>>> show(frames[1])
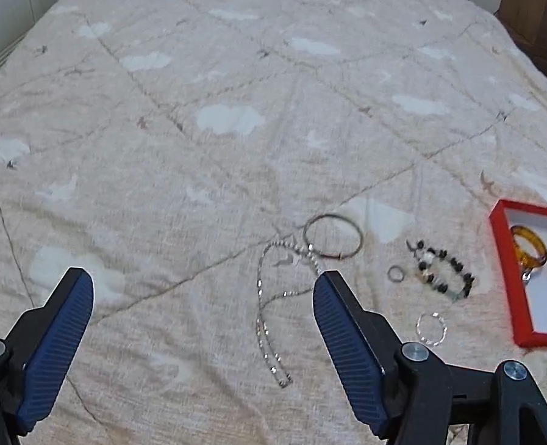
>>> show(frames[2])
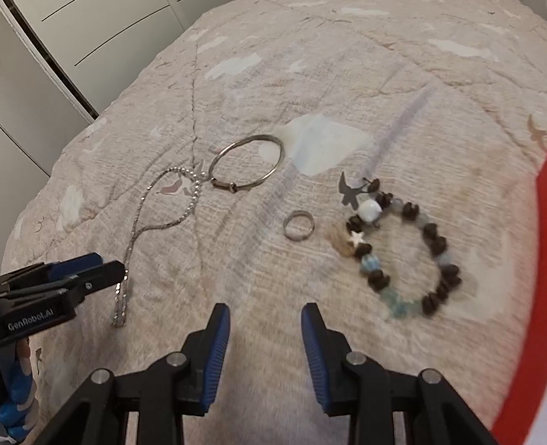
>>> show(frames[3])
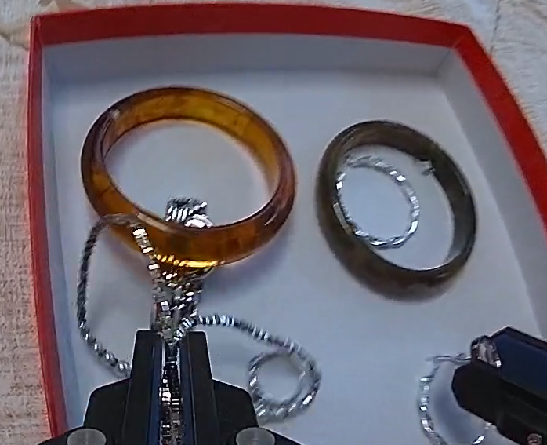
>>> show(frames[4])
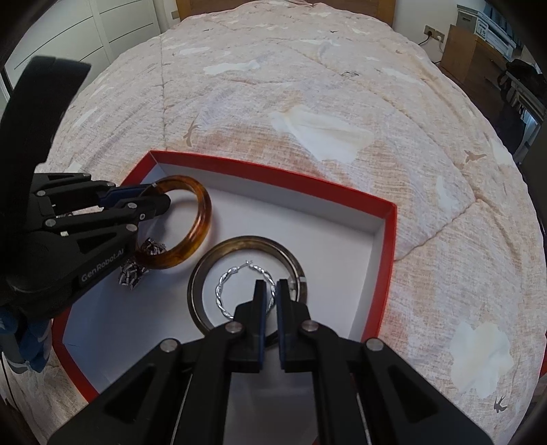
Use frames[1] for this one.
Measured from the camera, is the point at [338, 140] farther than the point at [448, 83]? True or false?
false
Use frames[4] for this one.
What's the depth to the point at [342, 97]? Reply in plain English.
Around 224mm.
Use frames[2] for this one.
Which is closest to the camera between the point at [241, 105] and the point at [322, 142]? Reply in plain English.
It looks like the point at [322, 142] is nearer.
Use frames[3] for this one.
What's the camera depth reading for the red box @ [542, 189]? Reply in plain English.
Maybe 195mm.
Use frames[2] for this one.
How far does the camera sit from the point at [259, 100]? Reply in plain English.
260mm from the camera.
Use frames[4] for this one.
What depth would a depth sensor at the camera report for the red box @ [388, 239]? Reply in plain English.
It's 107mm away.
